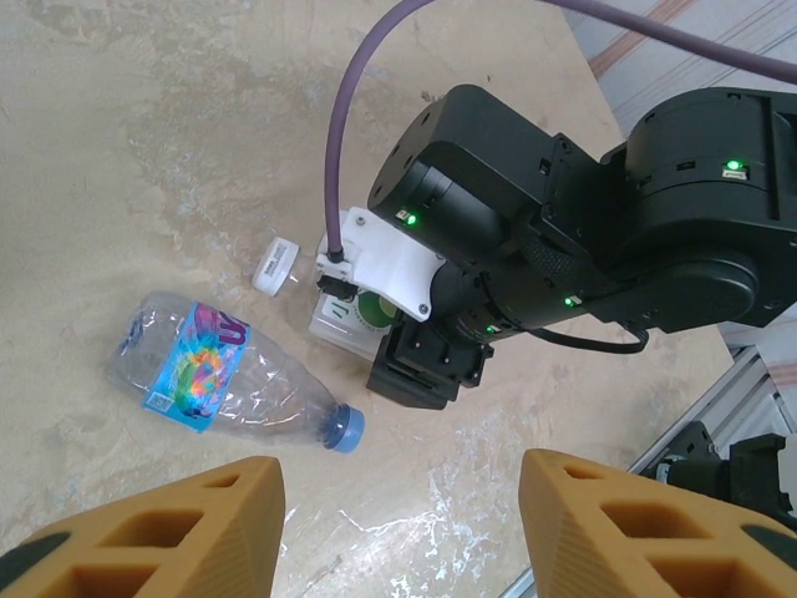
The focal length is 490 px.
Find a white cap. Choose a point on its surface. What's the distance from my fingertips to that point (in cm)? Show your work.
Where the fingertips would meet: pixel (397, 473), depth ≈ 9.4 cm
White cap: pixel (275, 267), depth ≈ 33.6 cm
Forward = object depth - fingertip depth = 33.6 - 9.4 = 24.2 cm
Right of the fingertips ≈ -8.2 cm
Down from the fingertips ≈ -5.4 cm
Straight-line distance = √(forward² + right² + down²) = √(24.2² + (-8.2)² + (-5.4)²) = 26.1 cm
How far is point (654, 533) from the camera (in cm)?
7.1
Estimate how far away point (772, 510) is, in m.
0.388
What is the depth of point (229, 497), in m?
0.074
